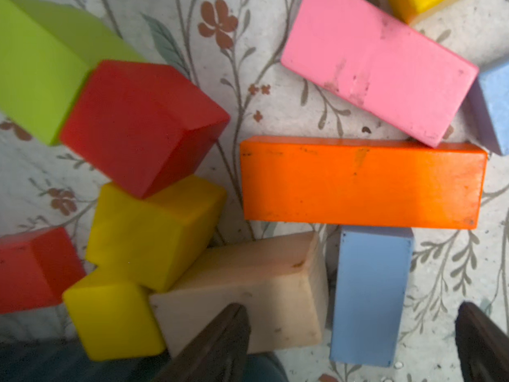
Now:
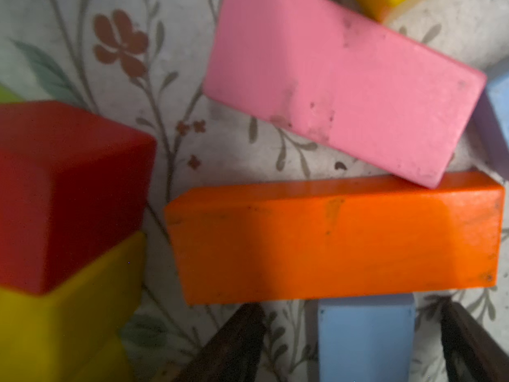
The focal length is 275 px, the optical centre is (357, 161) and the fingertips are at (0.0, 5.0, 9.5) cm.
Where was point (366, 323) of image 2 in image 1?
[376, 247]
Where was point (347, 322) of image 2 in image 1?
[362, 245]
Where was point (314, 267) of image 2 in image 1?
[342, 199]
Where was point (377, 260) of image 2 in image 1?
[388, 198]
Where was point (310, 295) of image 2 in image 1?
[336, 222]
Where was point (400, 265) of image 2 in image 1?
[405, 204]
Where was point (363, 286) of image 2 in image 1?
[376, 218]
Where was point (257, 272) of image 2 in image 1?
[299, 199]
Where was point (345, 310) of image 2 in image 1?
[361, 235]
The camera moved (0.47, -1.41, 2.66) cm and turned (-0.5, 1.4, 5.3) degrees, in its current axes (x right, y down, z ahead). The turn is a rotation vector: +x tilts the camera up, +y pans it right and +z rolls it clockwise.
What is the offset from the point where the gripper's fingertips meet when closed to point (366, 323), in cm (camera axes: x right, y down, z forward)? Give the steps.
Same point in image 1: (376, 247)
Lens distortion: small
With the camera's turn undone = (376, 247) rotated by (0.5, -1.4, -5.3) degrees = (377, 242)
Parallax in y = 242 − 323 = -81 px
Pixels from centre = 242 − 161 = 81 px
Depth = (focal length × move down − pixels from centre × move ahead) / parallax = (275 × (-1.41) − 81 × 2.66) / (-81) = (-387.75 − 215.46) / (-81) = -603.21 / (-81) = 7.4 cm
Right of the camera ≈ 0.3 cm
Down from the camera ≈ 4.1 cm
Offset = (right, down, depth) − fingertips = (0.3, 4.1, 7.4) − (0.0, 5.0, 9.5) = (0.3, -0.9, -2.1) cm
Would the fingertips close on that exact spot? maybe
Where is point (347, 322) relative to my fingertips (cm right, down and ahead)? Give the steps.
Same point in image 1: (362, 245)
Lens distortion: small
With the camera's turn undone = (362, 245) rotated by (0.5, -1.4, -5.3) degrees = (363, 242)
Parallax in y = 242 − 322 = -80 px
Pixels from centre = 242 − 161 = 81 px
Depth = (focal length × move down − pixels from centre × move ahead) / parallax = (275 × (-1.41) − 81 × 2.66) / (-80) = (-387.75 − 215.46) / (-80) = -603.21 / (-80) = 7.5 cm
Right of the camera ≈ -0.3 cm
Down from the camera ≈ 4.1 cm
Offset = (right, down, depth) − fingertips = (-0.3, 4.1, 7.5) − (0.0, 5.0, 9.5) = (-0.3, -0.9, -2.0) cm
Would the fingertips close on that exact spot? maybe
